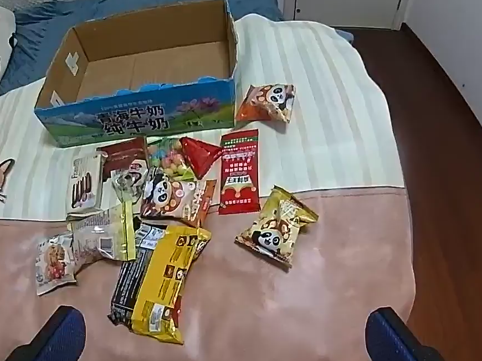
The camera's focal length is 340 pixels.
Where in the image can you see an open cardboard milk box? (138, 118)
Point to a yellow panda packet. (277, 232)
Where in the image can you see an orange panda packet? (266, 103)
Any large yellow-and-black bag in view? Yes.
